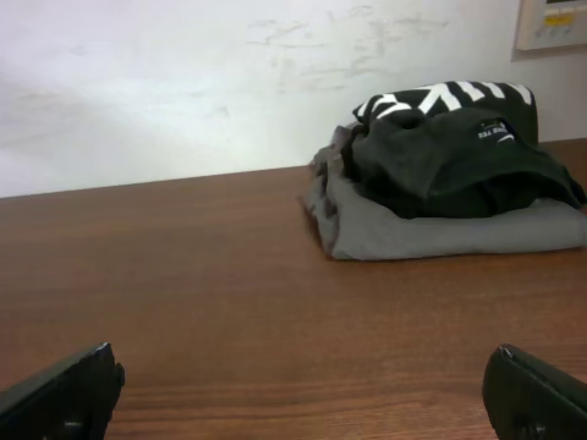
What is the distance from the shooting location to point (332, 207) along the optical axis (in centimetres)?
44.0

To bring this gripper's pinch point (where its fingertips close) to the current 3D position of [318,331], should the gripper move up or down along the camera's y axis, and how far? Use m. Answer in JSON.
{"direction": "down", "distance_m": 0.057}

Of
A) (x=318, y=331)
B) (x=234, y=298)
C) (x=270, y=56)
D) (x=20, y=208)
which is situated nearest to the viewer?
(x=318, y=331)

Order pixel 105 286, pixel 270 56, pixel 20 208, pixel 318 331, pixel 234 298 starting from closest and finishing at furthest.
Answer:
pixel 318 331, pixel 234 298, pixel 105 286, pixel 270 56, pixel 20 208

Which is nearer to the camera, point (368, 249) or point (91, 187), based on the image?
point (368, 249)

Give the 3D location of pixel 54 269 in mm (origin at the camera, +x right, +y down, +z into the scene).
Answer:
(-265, 55, 442)

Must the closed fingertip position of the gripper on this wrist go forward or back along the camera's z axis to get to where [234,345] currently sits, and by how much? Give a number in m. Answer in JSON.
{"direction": "forward", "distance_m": 0.226}

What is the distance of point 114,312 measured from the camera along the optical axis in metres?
0.370

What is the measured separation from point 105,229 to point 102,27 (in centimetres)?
26.1

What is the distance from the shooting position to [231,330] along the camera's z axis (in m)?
0.336

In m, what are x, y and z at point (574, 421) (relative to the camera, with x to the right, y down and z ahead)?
(0.047, 0.034, 0.065)

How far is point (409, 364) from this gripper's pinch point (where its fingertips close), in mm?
221

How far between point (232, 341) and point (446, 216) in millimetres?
235

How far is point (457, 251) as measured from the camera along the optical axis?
0.382m

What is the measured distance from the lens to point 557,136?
0.608 metres

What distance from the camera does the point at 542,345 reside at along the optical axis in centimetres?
28.9

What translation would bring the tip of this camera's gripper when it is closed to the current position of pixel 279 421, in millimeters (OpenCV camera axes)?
(-11, 98, 166)

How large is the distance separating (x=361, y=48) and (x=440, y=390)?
0.439 meters

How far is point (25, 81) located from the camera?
0.545 metres

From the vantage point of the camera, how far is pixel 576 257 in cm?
36.9

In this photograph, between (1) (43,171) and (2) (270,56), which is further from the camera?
(1) (43,171)

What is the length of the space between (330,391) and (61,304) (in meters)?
0.277

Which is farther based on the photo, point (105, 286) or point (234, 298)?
point (105, 286)

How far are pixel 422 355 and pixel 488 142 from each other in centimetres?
22.8

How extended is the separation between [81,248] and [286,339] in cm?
29.6

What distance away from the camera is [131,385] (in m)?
0.297

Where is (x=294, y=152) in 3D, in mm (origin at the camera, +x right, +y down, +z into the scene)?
(1, -104, 610)
